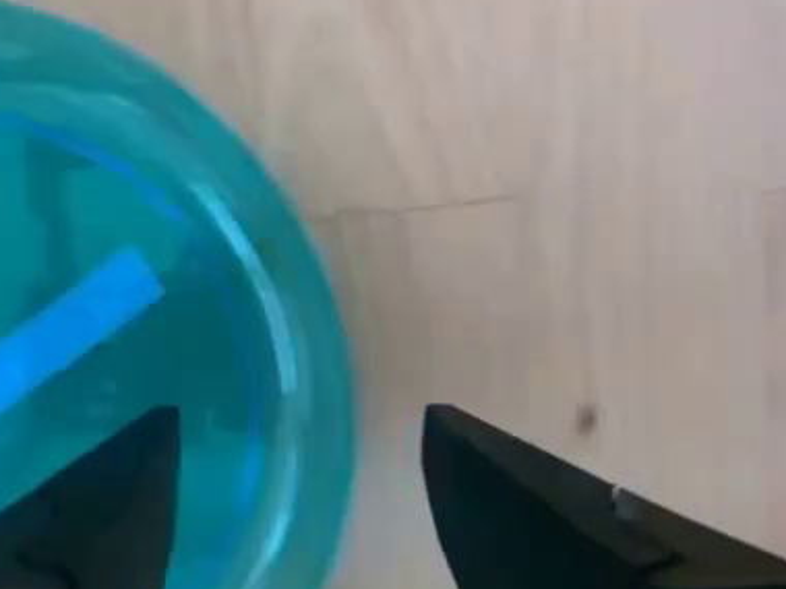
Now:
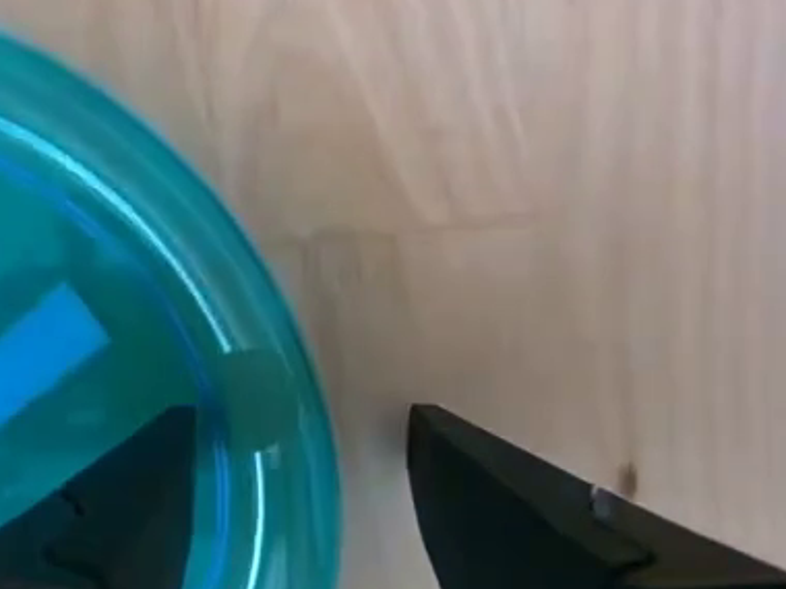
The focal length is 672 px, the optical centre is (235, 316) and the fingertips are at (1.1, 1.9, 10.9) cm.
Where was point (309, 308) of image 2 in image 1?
[332, 273]
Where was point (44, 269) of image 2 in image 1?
[118, 233]
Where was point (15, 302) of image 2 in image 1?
[85, 262]
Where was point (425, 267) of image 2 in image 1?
[424, 241]
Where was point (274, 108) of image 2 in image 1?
[308, 105]
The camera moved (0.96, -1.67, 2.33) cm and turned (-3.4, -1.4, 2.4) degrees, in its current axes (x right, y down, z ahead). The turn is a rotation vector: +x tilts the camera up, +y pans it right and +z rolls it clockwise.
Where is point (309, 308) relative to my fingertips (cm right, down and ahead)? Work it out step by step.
In image 1: (332, 273)
Lens distortion: small
Corrected for the turn = (332, 273) rotated by (3.4, 1.4, -2.4) degrees = (347, 228)
Parallax in y = 228 - 308 = -80 px
Pixels from centre = 228 - 316 = -88 px
Depth = (focal length · move down - pixels from centre · move ahead) / parallax = (672 · (-1.67) - (-88) · 2.33) / (-80) = (-1122.24 - (-205.04)) / (-80) = -917.2 / (-80) = 11.5 cm
Right of the camera = (x - centre x) · depth / focal length = (309 - 235) · 11.5 / 672 = 1.3 cm
Down from the camera = (y - centre y) · depth / focal length = (308 - 316) · 11.5 / 672 = -0.1 cm
Offset = (right, down, depth) - fingertips = (1.3, -0.1, 11.5) - (1.1, 1.9, 10.9) = (0.2, -2.0, 0.6) cm
Would closing now pinch that exact spot? maybe
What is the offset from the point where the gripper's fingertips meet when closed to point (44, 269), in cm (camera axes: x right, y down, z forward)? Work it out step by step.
In image 1: (118, 233)
Lens distortion: small
Corrected for the turn = (118, 233) rotated by (3.4, 1.4, -2.4) degrees = (130, 197)
Parallax in x = 130 - 44 = 86 px
Pixels from centre = 130 - 235 = -105 px
Depth = (focal length · move right - pixels from centre · move ahead) / parallax = (672 · 0.96 - (-105) · 2.33) / 86 = (645.12 - (-244.65)) / 86 = 889.77 / 86 = 10.3 cm
Right of the camera = (x - centre x) · depth / focal length = (44 - 235) · 10.3 / 672 = -2.9 cm
Down from the camera = (y - centre y) · depth / focal length = (269 - 316) · 10.3 / 672 = -0.7 cm
Offset = (right, down, depth) - fingertips = (-2.9, -0.7, 10.3) - (1.1, 1.9, 10.9) = (-4.0, -2.6, -0.6) cm
Would closing now pinch that exact spot? no
